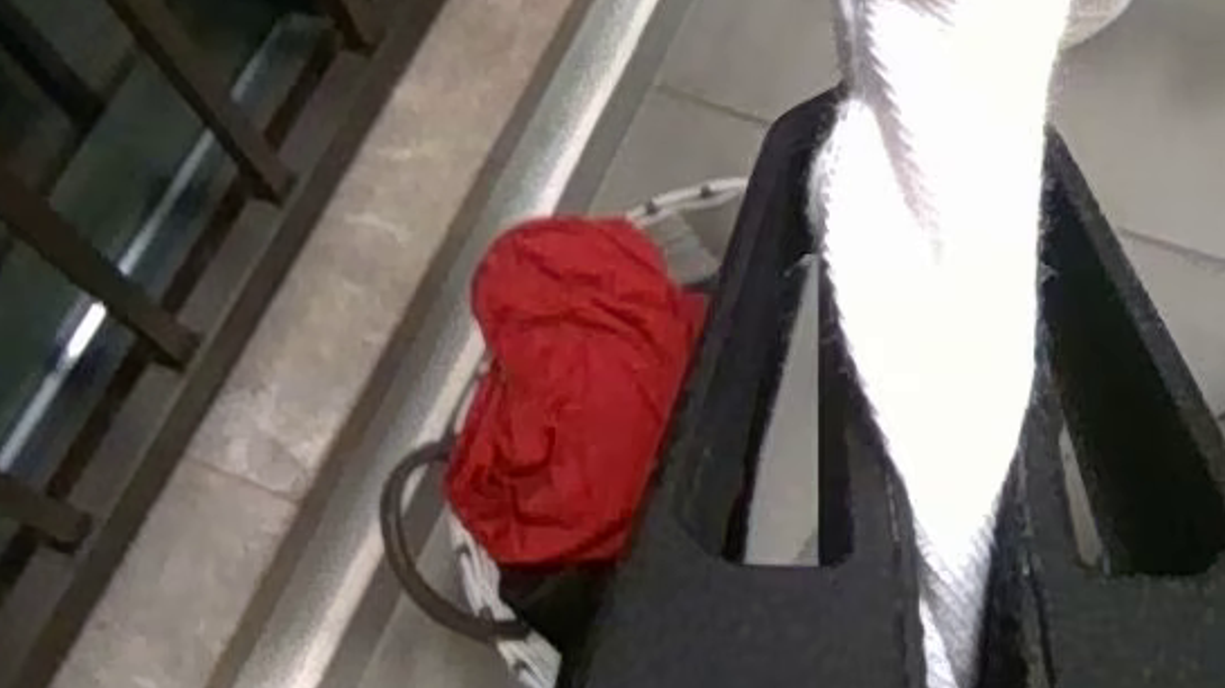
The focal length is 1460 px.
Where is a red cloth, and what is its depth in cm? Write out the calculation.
Pixel: (590, 324)
Endpoints: (553, 564), (599, 219)
Span in the image = √((599 − 553)² + (564 − 219)²) = 348 px
Actual span ≈ 21.0 cm
Depth = focal length × actual span ÷ span in the image = 1460 × 21.0 ÷ 348 = 88.1 cm
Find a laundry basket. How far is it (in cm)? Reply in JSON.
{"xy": [670, 228], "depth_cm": 97.5}
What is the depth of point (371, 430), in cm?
98.9
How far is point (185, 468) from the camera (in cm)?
94.4
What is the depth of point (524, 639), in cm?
84.7
